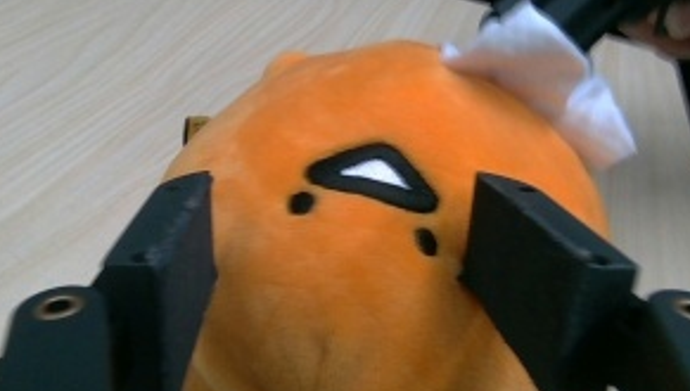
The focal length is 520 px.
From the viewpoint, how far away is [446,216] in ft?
0.33

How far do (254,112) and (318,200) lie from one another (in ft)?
0.13

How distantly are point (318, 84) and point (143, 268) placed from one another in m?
0.07

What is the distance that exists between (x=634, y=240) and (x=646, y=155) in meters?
0.08

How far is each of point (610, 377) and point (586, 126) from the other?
9.6cm

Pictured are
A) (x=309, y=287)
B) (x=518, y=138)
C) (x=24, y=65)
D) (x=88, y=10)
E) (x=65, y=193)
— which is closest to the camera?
(x=309, y=287)

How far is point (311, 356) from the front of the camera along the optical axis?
87mm

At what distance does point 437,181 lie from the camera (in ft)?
0.34

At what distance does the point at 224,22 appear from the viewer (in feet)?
1.17

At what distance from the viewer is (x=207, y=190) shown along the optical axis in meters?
0.09

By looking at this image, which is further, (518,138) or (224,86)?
(224,86)

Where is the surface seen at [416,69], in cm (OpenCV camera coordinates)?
(1.7, -3.1, 12.6)

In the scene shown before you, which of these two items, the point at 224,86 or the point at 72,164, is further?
the point at 224,86

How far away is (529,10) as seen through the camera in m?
0.14

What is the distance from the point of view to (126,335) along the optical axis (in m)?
0.07

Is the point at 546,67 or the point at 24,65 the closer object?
the point at 546,67

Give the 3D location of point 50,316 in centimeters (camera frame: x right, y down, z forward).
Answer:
(-3.5, 1.5, 5.9)

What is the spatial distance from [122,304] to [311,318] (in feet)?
0.11

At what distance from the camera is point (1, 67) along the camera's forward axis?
273 millimetres

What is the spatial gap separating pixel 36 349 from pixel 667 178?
0.33 m

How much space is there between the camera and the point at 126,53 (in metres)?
0.31

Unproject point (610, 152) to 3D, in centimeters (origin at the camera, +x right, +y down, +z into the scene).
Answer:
(7.6, -1.3, 15.6)

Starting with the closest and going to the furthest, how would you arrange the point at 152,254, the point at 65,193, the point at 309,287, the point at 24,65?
1. the point at 152,254
2. the point at 309,287
3. the point at 65,193
4. the point at 24,65
